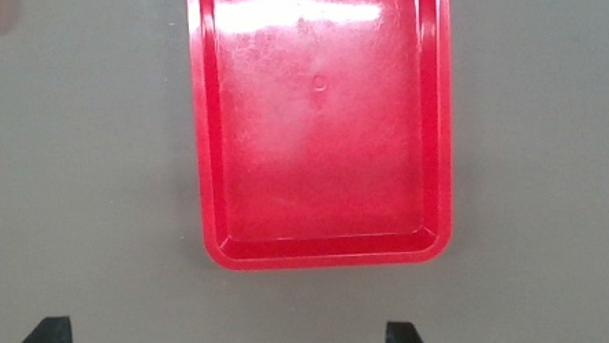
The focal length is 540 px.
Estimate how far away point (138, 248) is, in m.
0.603
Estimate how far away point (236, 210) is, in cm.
59.2
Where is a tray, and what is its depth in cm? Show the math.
Position in the image: (318, 43)
Edges: (194, 111), (450, 100)
Size in the image = √((450 - 194)² + (111 - 100)²) = 256 px
Actual size ≈ 26.2 cm
Distance from the camera = focal length × actual size / size in the image = 540 × 26.2 / 256 = 55.3 cm
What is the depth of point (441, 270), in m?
0.597
